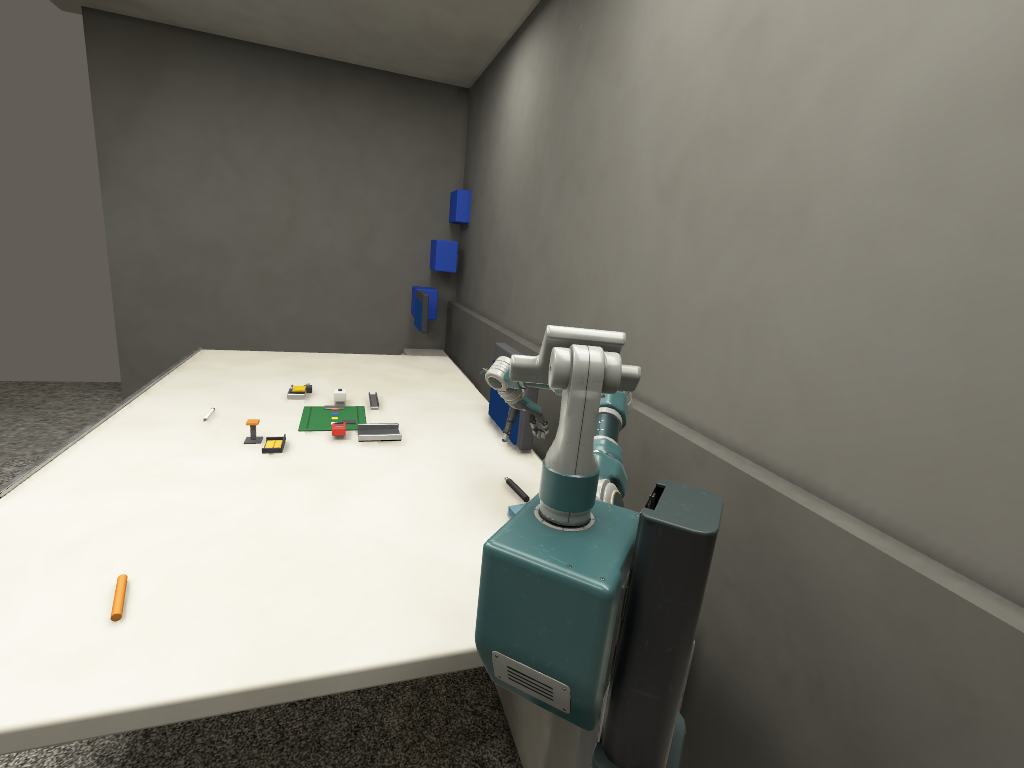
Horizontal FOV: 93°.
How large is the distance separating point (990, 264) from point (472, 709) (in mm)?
1860

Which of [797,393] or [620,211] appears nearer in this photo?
[797,393]

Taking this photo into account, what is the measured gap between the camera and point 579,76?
2.37 metres

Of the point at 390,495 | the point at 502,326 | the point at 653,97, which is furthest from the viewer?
the point at 502,326

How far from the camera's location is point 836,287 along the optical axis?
111.7cm

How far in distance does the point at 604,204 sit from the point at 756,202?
879 millimetres

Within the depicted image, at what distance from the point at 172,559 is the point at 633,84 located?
7.044 ft

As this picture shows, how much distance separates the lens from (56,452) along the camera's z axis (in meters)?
1.41

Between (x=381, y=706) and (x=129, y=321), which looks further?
(x=129, y=321)

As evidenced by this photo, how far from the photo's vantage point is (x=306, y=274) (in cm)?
447.7

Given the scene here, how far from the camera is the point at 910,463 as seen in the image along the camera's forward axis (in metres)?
0.97

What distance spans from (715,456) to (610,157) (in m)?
1.38

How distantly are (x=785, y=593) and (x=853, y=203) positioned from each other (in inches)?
35.49

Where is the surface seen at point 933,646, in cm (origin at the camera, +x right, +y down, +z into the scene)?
(74.1, 46.1, 85.7)

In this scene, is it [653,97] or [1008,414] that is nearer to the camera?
[1008,414]

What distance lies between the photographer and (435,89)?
14.449 ft

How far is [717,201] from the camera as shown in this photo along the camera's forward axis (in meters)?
1.48

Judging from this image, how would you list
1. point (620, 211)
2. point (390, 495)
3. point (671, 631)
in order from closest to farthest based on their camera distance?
point (671, 631) → point (390, 495) → point (620, 211)

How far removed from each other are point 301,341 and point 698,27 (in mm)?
4069

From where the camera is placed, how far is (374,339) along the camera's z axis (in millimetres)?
4820

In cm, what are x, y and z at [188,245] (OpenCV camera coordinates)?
(-274.3, -117.4, 413.6)

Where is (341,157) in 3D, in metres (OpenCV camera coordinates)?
(-1.508, -2.004, 4.316)

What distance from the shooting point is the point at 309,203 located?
4.33 m
